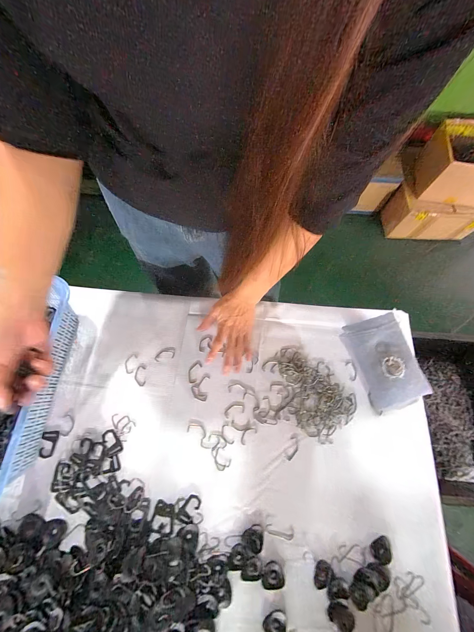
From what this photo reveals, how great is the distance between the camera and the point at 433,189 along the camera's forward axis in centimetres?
107.1

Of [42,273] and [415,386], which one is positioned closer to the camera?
[42,273]

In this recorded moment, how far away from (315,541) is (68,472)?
418mm

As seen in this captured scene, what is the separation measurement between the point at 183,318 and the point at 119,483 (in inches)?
11.85

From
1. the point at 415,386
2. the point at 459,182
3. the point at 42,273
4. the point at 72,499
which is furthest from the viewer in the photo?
the point at 459,182

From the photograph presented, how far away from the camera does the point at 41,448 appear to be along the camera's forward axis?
421 millimetres

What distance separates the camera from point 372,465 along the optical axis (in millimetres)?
438

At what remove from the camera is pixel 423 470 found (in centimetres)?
43.2

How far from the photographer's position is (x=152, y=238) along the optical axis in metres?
0.471

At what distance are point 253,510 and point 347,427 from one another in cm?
21.4

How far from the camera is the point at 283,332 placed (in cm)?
50.9

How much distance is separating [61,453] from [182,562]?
0.262 metres

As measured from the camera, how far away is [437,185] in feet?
3.460

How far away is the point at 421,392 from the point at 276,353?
0.875ft

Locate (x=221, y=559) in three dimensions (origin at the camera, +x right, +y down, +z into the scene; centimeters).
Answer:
(-2.4, 37.8, 38.4)

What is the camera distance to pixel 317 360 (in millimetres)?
488

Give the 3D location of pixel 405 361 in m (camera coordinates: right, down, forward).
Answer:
(0.313, 0.085, 0.459)

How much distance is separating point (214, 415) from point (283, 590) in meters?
0.269

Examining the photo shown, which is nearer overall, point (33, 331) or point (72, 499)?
point (33, 331)

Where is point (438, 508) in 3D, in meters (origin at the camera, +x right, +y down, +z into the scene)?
(0.341, 0.327, 0.419)

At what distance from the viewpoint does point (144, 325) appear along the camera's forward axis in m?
0.503

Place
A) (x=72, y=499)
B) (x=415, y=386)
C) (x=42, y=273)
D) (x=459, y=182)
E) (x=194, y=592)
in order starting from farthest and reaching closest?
(x=459, y=182)
(x=415, y=386)
(x=72, y=499)
(x=194, y=592)
(x=42, y=273)

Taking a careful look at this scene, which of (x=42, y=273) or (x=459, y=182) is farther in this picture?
(x=459, y=182)
